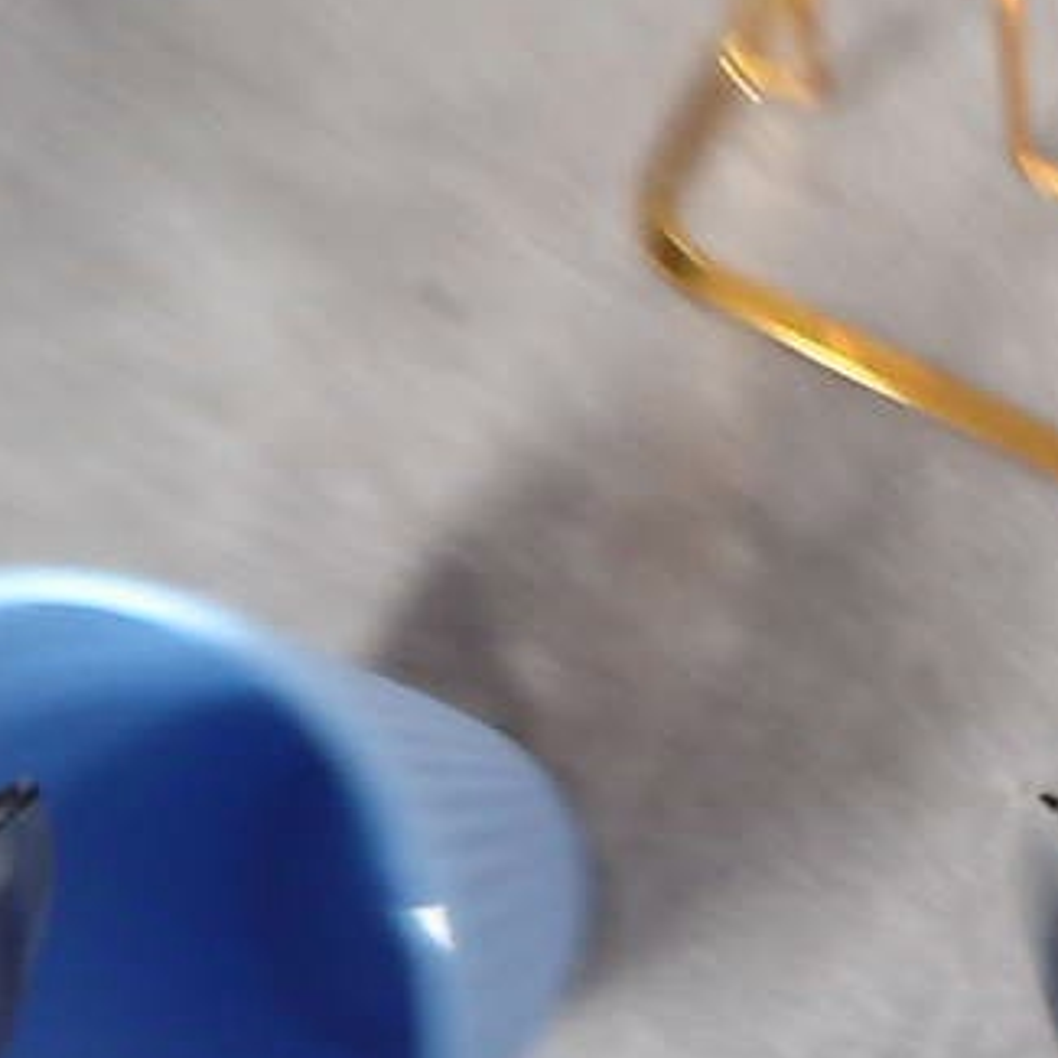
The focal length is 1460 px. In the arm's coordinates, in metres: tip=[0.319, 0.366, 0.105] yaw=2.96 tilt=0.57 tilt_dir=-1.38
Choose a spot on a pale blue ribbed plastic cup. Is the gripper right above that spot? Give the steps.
Pale blue ribbed plastic cup: pixel (320, 913)
Going straight down, the gripper lands at: (682, 808)
Error right in the picture ≈ -0.055 m
Error up in the picture ≈ -0.016 m
Picture right, in the arm's axes = (cos(yaw), sin(yaw)) = (cos(2.96), sin(2.96)) = (-0.984, 0.181)
Picture up, in the arm's axes = (-sin(yaw), cos(yaw)) = (-0.181, -0.984)
Move = error right * picture right + error up * picture up = -0.055 * (-0.984, 0.181) + (-0.016) * (-0.181, -0.984) = (0.057, 0.006) m
Goal = tip + move = (0.319, 0.366) + (0.057, 0.006) = (0.376, 0.372) m
Length of the move = sqrt(0.057^2 + 0.006^2) = 0.057 m
Lined up (within 0.02 m)? 0.057 >= 0.02, so no
